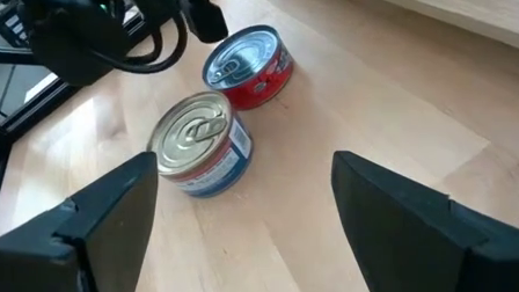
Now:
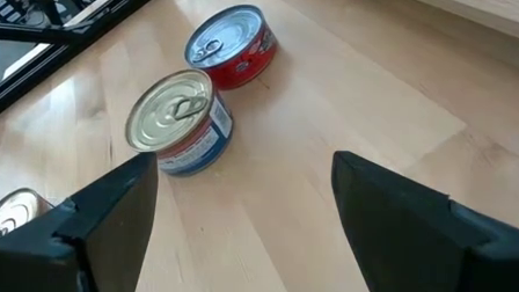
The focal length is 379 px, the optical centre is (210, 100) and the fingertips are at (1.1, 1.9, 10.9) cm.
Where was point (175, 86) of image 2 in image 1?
[194, 108]
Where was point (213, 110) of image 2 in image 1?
[233, 132]
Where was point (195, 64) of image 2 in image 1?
[213, 85]
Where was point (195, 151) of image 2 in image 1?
[216, 172]
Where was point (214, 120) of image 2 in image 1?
[234, 141]
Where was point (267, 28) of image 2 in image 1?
[283, 48]
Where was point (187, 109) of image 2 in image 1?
[206, 131]
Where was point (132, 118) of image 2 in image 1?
[153, 141]
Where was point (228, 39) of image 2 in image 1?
[245, 60]
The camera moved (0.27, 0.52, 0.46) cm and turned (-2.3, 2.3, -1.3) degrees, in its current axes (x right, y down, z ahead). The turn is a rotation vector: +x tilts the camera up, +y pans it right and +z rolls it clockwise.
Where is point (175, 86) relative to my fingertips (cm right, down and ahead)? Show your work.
In image 1: (194, 108)
Lens distortion: small
Corrected for the turn = (194, 108) rotated by (2.3, -2.3, 1.3) degrees = (179, 92)
Parallax in y = 92 - 86 = 6 px, too small to triangulate
Depth ≈ 32.6 cm
Right of the camera = (x - centre x) · depth / focal length = (175 - 210) · 32.6 / 379 = -3.0 cm
Down from the camera = (y - centre y) · depth / focal length = (86 - 100) · 32.6 / 379 = -1.2 cm
Offset = (right, down, depth) - fingertips = (-3.0, -1.2, 32.6) - (1.1, 1.9, 10.9) = (-4.1, -3.1, 21.7) cm
Between the fingers? no
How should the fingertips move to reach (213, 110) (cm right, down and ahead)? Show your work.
In image 1: (233, 132)
Lens distortion: small
Corrected for the turn = (233, 132) rotated by (2.3, -2.3, 1.3) degrees = (217, 117)
Parallax in y = 117 - 110 = 7 px, too small to triangulate
Depth ≈ 29.6 cm
Right of the camera = (x - centre x) · depth / focal length = (213 - 210) · 29.6 / 379 = 0.2 cm
Down from the camera = (y - centre y) · depth / focal length = (110 - 100) · 29.6 / 379 = 0.8 cm
Offset = (right, down, depth) - fingertips = (0.2, 0.8, 29.6) - (1.1, 1.9, 10.9) = (-0.9, -1.1, 18.7) cm
Between the fingers? no
